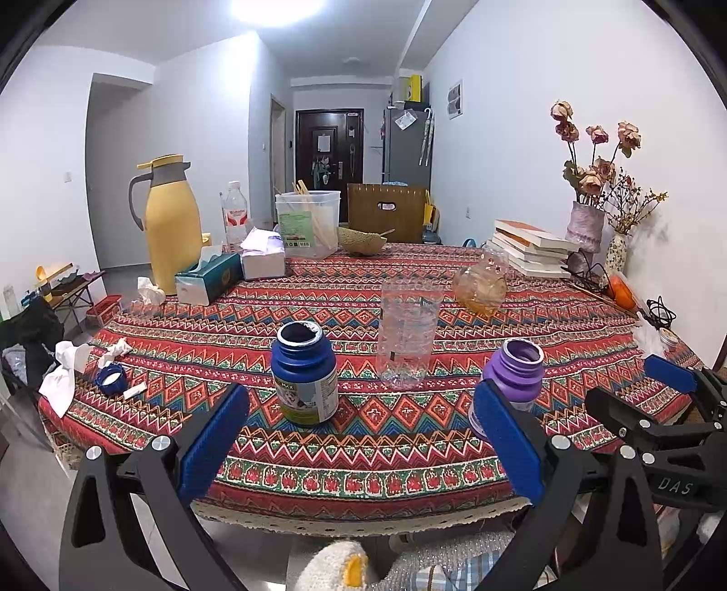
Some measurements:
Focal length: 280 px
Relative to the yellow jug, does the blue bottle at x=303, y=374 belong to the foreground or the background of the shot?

the foreground

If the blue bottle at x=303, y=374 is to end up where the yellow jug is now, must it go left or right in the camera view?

left

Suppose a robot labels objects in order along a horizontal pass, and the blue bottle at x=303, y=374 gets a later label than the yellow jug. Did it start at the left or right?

left

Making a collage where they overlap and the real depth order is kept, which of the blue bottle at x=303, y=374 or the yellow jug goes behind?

the yellow jug

